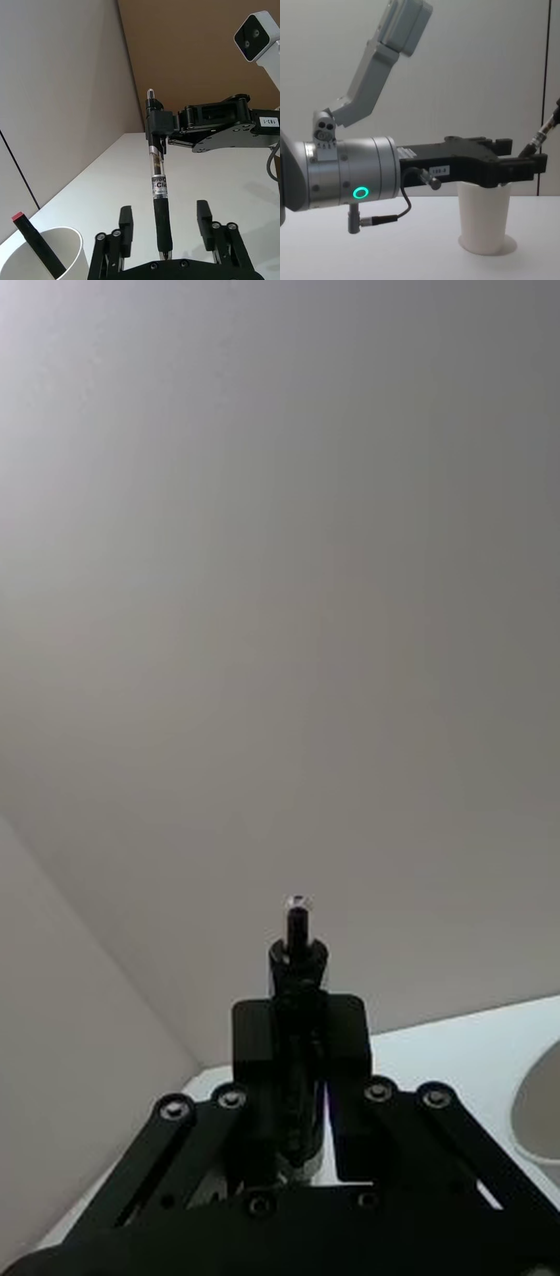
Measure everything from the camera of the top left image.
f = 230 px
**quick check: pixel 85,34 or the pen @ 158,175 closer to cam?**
The pen @ 158,175

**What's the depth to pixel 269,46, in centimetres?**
25.4 cm

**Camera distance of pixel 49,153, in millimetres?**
579 mm

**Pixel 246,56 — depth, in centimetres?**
28.4 cm

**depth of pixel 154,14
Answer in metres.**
0.753 m

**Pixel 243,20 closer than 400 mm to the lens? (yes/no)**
No

